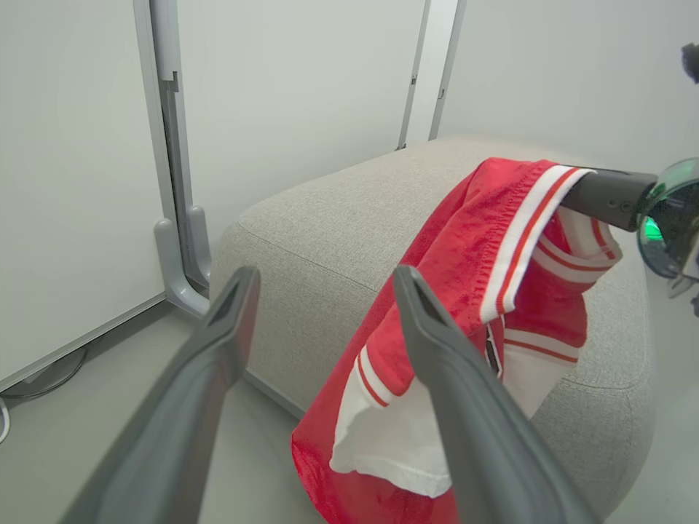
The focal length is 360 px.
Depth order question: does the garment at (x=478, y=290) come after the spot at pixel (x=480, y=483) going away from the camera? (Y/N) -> Y
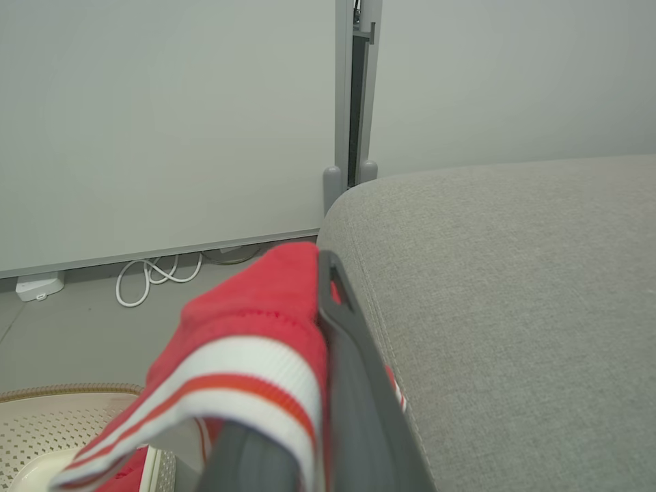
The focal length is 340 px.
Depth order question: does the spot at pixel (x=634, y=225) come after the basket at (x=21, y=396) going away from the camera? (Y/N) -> N
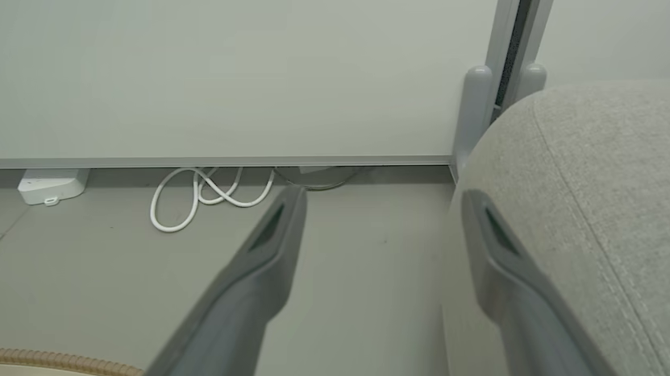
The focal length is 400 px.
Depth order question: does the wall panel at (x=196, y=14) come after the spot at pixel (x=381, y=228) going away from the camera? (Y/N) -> N
